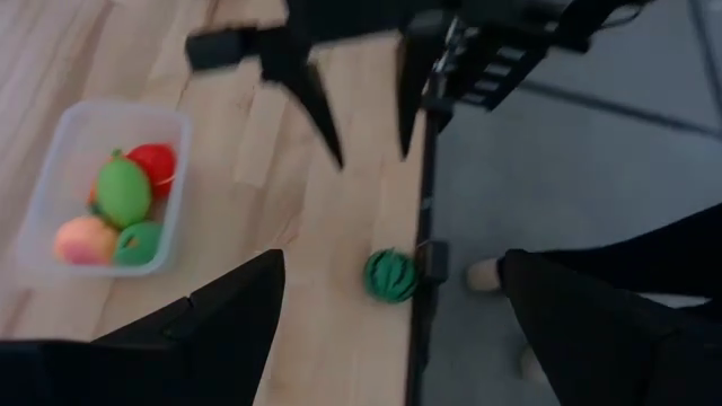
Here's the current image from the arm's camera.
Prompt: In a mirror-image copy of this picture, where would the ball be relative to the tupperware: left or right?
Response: left

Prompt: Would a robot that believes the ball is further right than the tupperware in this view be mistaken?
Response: no

